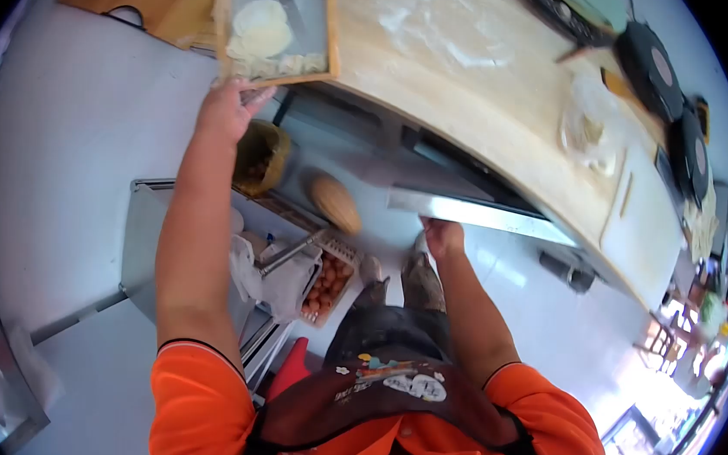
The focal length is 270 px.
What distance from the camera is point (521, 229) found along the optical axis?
1.650ft

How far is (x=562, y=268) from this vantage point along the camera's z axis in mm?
976

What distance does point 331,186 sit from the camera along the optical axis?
1.183 metres

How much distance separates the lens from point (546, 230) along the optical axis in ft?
1.620

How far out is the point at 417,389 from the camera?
23.4 cm

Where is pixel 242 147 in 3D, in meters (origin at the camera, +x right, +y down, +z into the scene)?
(-0.491, -0.329, 0.967)

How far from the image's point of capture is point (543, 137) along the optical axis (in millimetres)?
372

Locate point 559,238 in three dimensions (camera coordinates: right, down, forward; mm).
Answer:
(453, 19, 492)

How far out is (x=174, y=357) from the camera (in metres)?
0.173

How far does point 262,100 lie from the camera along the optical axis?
344mm

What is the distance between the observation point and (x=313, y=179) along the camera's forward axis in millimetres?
1220

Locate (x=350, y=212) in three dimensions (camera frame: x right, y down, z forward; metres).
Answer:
(-0.059, -0.063, 1.155)
